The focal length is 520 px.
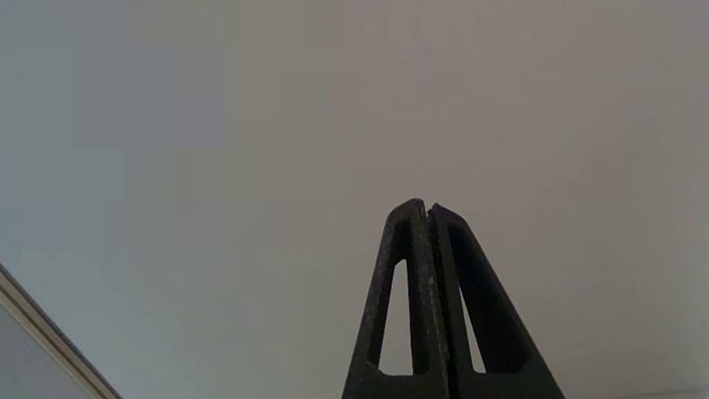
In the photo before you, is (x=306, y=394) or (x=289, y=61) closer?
(x=289, y=61)

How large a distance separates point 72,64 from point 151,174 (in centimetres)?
12.6

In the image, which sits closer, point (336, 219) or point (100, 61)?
point (100, 61)

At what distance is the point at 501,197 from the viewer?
0.562m

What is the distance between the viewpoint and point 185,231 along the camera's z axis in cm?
60.5

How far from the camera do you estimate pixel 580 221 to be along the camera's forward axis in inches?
22.83

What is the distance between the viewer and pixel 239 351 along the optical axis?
73.8 cm

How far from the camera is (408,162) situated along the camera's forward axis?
53.9 centimetres

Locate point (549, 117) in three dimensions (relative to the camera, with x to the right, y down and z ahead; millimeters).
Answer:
(191, -79, 504)

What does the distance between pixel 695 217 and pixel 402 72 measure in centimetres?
38.3

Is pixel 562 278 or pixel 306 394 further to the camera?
pixel 306 394

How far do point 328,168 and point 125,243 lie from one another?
0.881 ft

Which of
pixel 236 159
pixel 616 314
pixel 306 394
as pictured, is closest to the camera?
pixel 236 159

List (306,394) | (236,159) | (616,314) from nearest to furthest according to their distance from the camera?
(236,159) < (616,314) < (306,394)

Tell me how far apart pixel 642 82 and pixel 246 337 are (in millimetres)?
572

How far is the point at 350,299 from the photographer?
2.177ft

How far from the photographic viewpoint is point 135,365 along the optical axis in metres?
0.773

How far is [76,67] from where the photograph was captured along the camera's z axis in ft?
1.611

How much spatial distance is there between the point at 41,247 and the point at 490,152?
534 millimetres

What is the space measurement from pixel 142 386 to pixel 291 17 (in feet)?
2.078

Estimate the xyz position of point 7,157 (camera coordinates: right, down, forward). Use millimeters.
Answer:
(-358, -42, 555)

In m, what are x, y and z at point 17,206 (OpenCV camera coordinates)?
(-0.375, 0.009, 0.595)

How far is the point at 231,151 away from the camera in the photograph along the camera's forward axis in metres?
0.539
